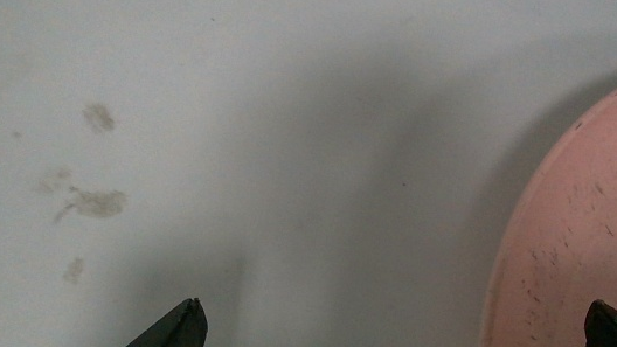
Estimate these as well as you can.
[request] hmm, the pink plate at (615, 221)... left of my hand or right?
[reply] right
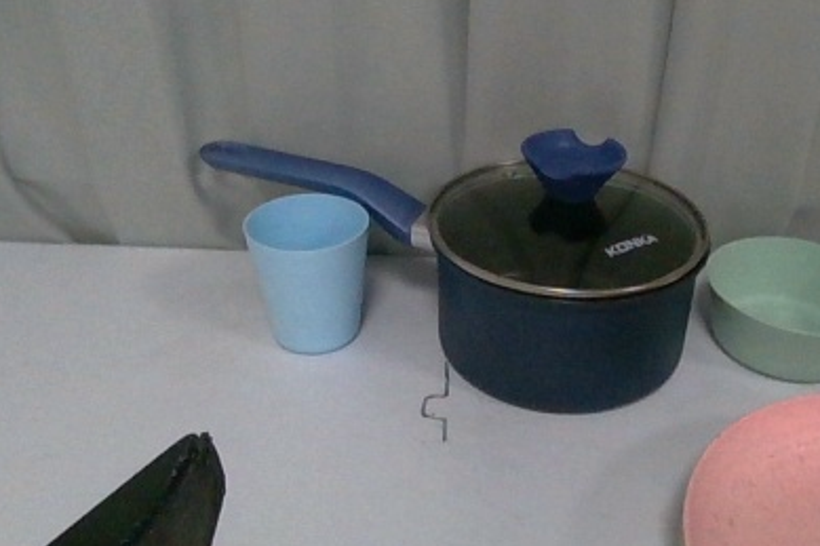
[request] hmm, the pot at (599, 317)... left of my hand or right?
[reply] right
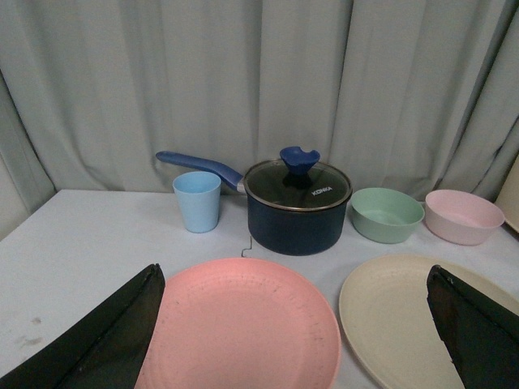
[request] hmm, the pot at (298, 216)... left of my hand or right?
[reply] right
